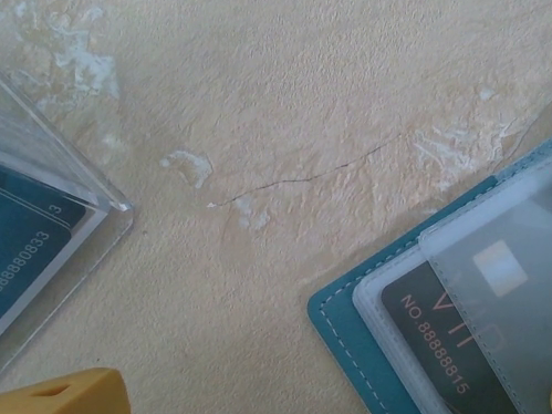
To set a cup down as far from the black card located at [426, 316] as possible, which side of the image should it go on, left or right? Answer: Left
Would the black card located at [426, 316] have to move leftward in the picture to reach its centre? Answer: Yes
